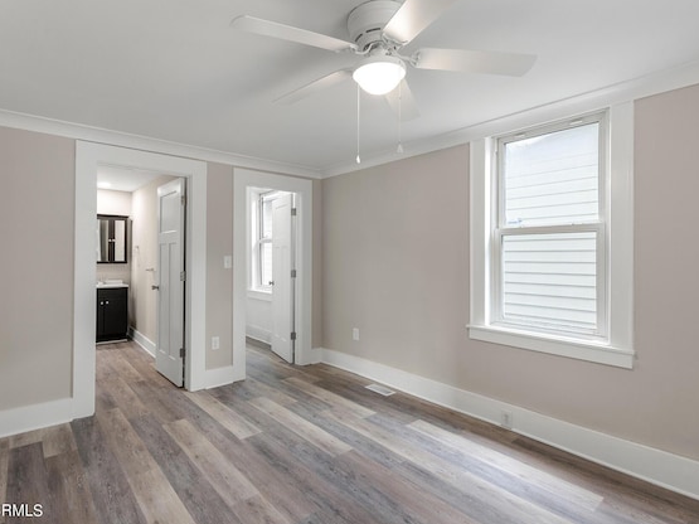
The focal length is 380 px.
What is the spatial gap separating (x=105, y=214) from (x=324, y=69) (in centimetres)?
494

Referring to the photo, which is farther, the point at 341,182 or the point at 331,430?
the point at 341,182

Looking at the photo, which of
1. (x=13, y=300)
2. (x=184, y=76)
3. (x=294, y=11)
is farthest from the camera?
(x=13, y=300)

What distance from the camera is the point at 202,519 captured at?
1864 mm

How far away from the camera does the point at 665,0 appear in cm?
162

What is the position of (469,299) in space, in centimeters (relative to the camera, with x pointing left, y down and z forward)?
(-99, 31, 323)

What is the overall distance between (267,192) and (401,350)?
353cm

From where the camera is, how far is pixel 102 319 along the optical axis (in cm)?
528

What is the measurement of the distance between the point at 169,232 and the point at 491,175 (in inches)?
126

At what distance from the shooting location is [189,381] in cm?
361

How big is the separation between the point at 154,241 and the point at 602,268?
4.71m

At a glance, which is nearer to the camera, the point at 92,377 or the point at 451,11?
the point at 451,11

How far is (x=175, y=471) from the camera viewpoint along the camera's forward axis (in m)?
2.27

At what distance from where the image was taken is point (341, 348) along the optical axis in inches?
175

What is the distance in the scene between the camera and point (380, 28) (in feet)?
5.25

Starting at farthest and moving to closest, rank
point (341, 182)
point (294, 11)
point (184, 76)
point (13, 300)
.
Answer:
point (341, 182)
point (13, 300)
point (184, 76)
point (294, 11)

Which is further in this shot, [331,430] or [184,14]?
[331,430]

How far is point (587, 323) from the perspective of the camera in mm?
2681

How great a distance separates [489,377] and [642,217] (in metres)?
1.53

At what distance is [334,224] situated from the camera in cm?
454

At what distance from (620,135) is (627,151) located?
12 cm

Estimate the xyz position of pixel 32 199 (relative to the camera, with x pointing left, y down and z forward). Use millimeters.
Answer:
(2414, -473, 2778)

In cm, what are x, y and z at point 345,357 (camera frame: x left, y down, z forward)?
(5, 109, 438)
